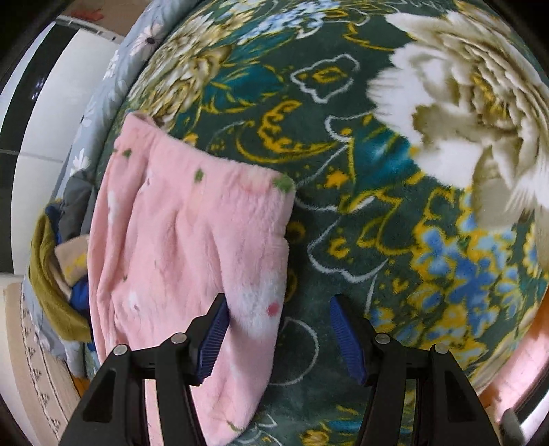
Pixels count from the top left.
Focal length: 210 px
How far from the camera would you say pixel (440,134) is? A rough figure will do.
88mm

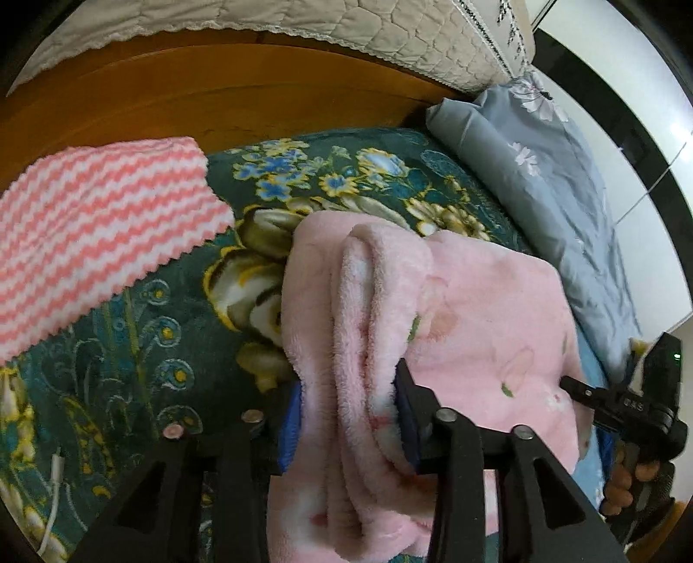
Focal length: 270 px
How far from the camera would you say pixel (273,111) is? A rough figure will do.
239mm

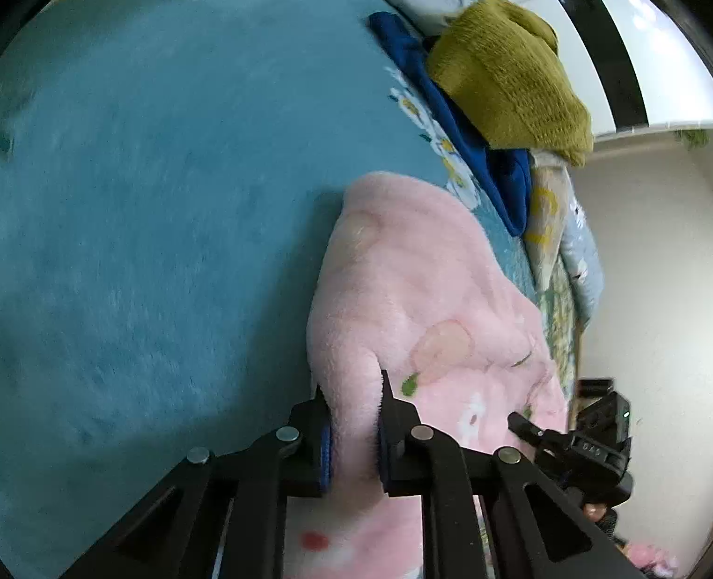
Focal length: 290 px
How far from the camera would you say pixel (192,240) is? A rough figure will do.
115mm

